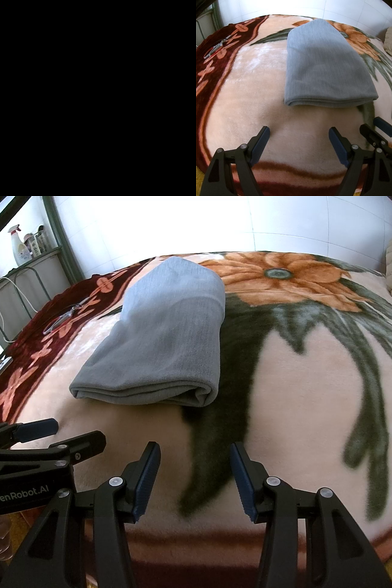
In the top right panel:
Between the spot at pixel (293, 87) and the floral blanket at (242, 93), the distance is 9 centimeters.
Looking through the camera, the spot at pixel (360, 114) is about 13 centimeters away.
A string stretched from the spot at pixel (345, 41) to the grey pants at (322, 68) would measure 10 centimeters.
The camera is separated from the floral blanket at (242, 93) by 14 centimeters.
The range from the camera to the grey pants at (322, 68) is 14 centimeters.
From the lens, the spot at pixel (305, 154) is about 10 centimeters away.
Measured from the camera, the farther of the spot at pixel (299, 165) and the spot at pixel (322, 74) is the spot at pixel (322, 74).
